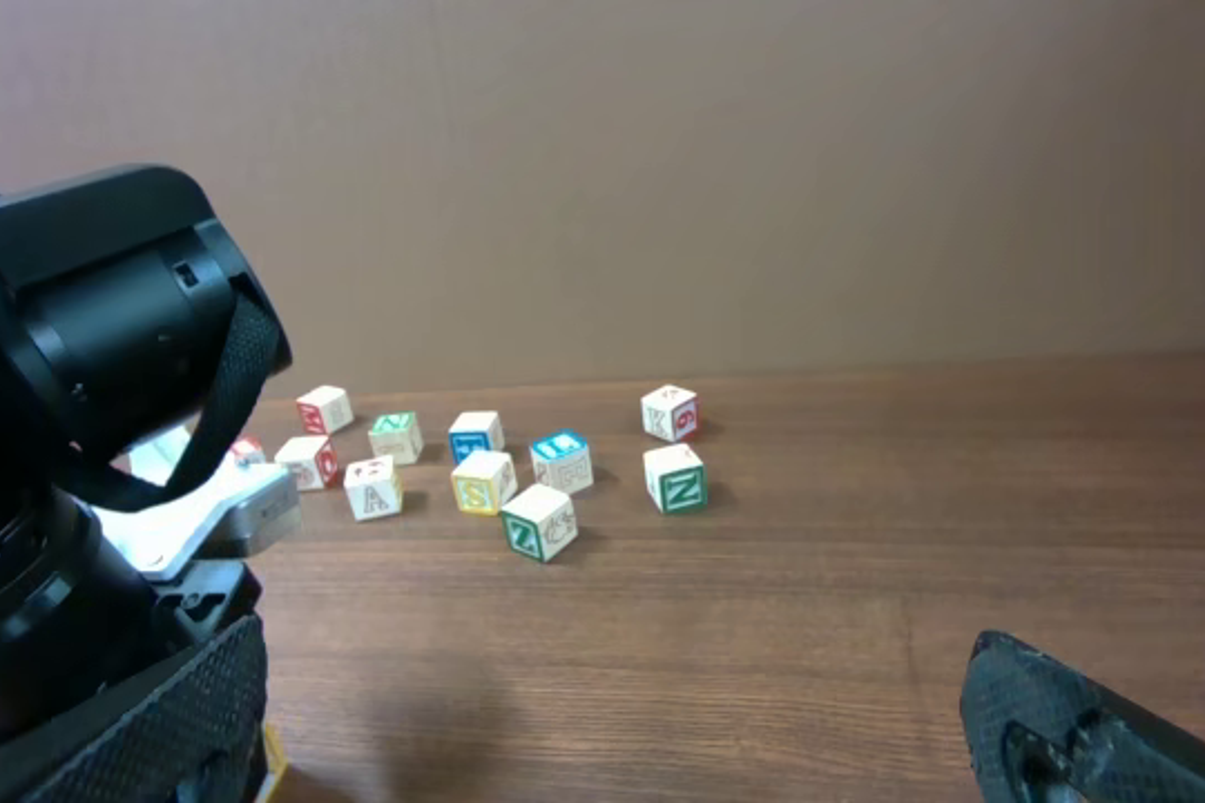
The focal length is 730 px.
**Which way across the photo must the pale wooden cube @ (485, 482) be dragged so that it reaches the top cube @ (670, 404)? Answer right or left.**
right

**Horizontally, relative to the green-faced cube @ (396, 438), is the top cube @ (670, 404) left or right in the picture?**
right

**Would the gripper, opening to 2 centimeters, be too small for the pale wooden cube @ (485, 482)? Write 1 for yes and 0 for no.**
1

